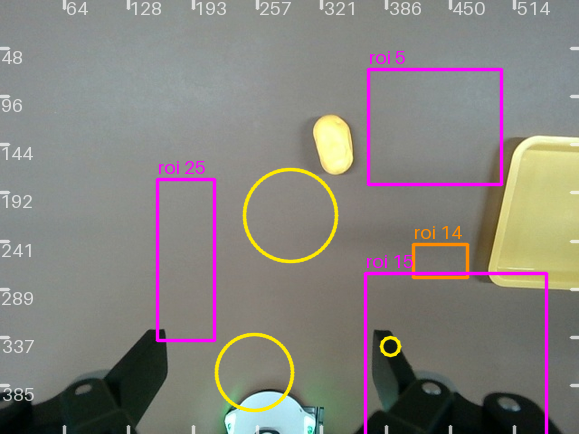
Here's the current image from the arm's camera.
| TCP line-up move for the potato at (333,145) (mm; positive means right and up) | [72, 145] |
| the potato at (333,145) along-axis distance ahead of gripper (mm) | 387 |
